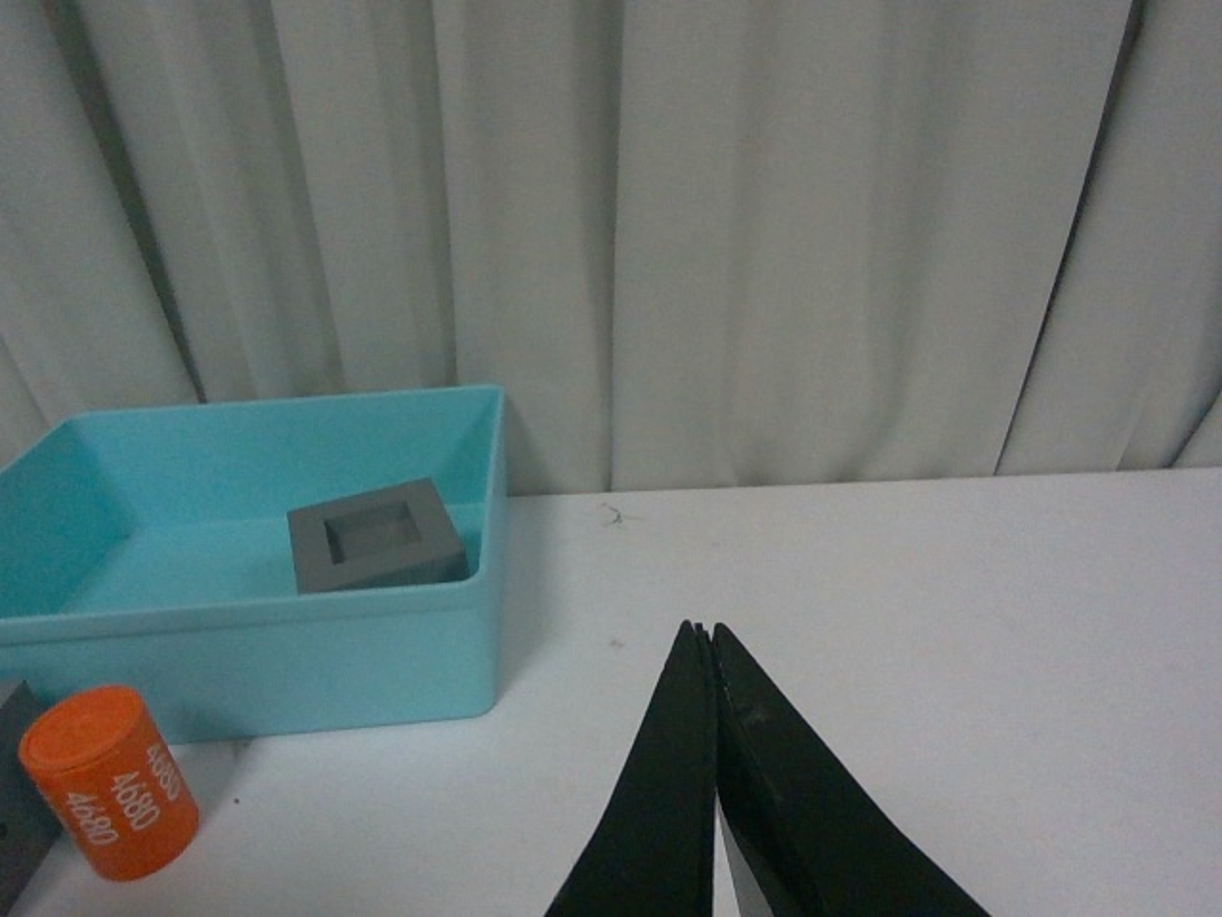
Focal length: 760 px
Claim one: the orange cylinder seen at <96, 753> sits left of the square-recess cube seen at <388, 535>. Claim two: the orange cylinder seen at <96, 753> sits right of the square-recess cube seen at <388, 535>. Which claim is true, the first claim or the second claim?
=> the first claim
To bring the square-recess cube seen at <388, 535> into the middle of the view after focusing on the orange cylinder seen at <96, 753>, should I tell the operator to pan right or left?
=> right
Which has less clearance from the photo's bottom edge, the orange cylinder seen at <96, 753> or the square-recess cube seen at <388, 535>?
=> the orange cylinder
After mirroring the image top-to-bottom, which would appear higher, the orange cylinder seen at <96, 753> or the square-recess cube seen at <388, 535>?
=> the orange cylinder
